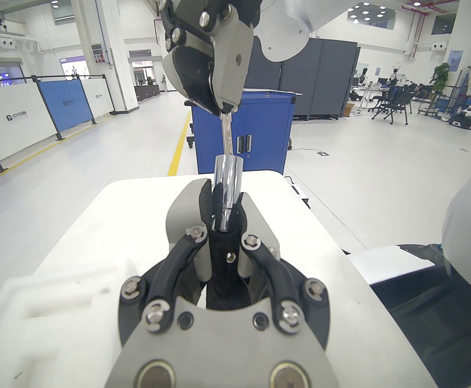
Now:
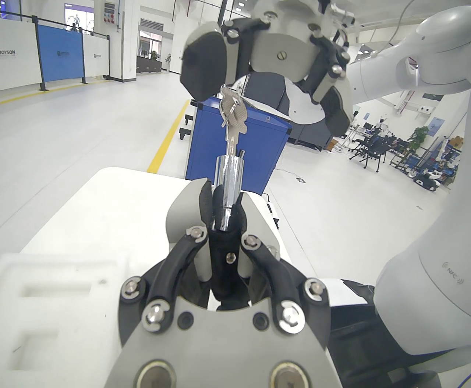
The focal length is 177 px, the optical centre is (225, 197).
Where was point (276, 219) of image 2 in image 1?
[305, 200]
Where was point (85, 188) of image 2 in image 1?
[93, 205]
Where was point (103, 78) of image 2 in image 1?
[110, 114]
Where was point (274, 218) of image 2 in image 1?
[303, 199]
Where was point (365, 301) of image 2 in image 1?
[432, 263]
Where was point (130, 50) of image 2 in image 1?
[126, 82]
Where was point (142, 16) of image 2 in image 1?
[129, 48]
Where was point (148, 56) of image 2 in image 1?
[145, 83]
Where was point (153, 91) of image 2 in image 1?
[156, 113]
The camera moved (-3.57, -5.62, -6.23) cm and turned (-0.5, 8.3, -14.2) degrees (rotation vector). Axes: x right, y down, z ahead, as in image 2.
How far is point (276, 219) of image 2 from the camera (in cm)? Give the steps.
Same point in image 1: (305, 200)
Lens distortion: small
Corrected for the turn = (305, 200) rotated by (0.5, -8.3, 14.2) degrees = (273, 214)
Parallax in y = 214 - 219 = -5 px, too small to triangulate
Depth by eye ~ 158.5 cm
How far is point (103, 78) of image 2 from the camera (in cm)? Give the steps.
Same point in image 1: (110, 114)
Lens distortion: too large to triangulate
Depth by eye ~ 486.9 cm
